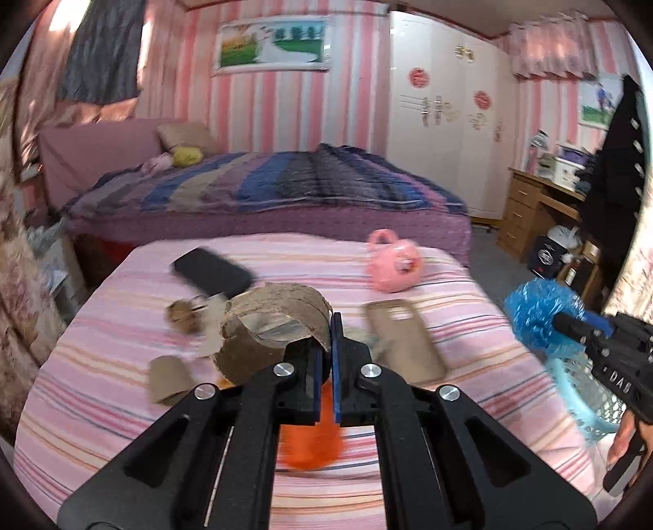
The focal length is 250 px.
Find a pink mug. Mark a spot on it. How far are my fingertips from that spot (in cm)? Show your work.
Where the fingertips would meet: pixel (325, 325), depth ≈ 13.1 cm
Pink mug: pixel (395, 266), depth ≈ 36.3 cm
Ahead = object depth - fingertip depth = 36.3 - 13.1 = 23.2 cm
Right of the fingertips ≈ 10.2 cm
Down from the fingertips ≈ -2.5 cm
Straight-line distance = √(ahead² + right² + down²) = √(23.2² + 10.2² + (-2.5)²) = 25.5 cm
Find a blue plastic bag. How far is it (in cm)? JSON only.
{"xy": [531, 308], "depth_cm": 16.5}
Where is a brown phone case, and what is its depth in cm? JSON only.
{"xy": [411, 354], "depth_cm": 27.6}
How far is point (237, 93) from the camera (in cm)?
224.1
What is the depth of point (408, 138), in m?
2.04
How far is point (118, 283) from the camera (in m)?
0.34
